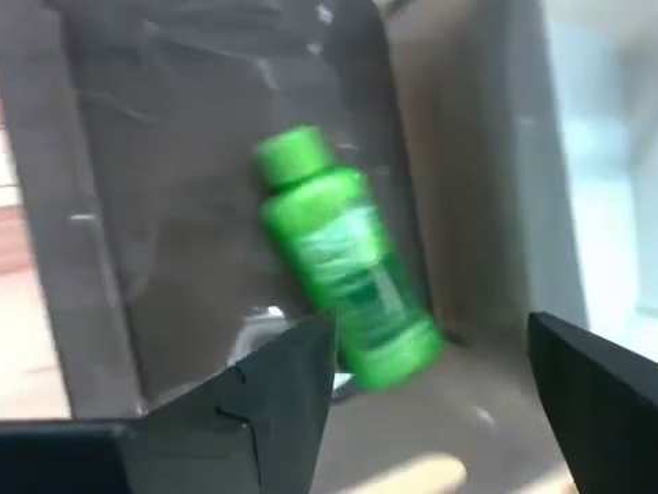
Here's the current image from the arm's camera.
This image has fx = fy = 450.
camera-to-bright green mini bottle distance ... 6.1 inches
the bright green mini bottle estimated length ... 3.9 inches
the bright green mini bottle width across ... 1.3 inches
